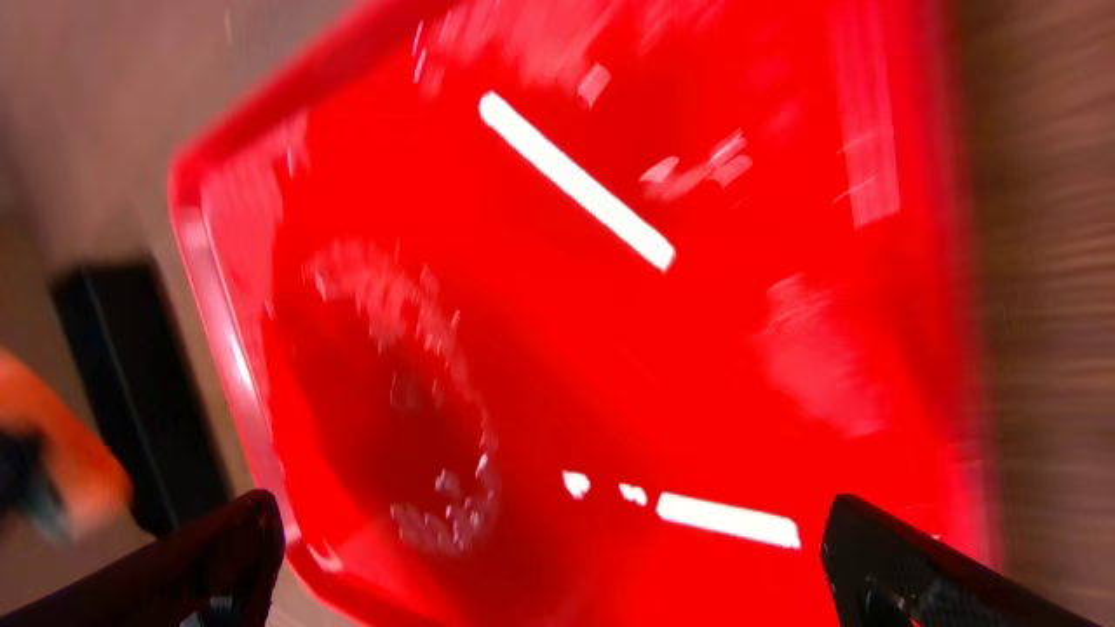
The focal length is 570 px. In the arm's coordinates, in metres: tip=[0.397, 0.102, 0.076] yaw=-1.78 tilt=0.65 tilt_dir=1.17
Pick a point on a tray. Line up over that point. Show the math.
Tray: at (558, 575)
Spot straight below the gripper: (733, 363)
Error right in the picture ≈ -0.063 m
Error up in the picture ≈ -0.112 m
Picture right, in the arm's axes = (cos(yaw), sin(yaw)) = (cos(-1.78), sin(-1.78)) = (-0.208, -0.978)
Picture up, in the arm's axes = (-sin(yaw), cos(yaw)) = (0.978, -0.208)
Move = error right × picture right + error up × picture up = -0.063 × (-0.208, -0.978) + (-0.112) × (0.978, -0.208) = (-0.096, 0.085) m
New position = tip + move = (0.397, 0.102) + (-0.096, 0.085) = (0.301, 0.187) m
Length of the move = √((-0.096)² + 0.085²) = 0.128 m
Lined up before the move (within 0.02 m)? 0.128 ≥ 0.02, so no
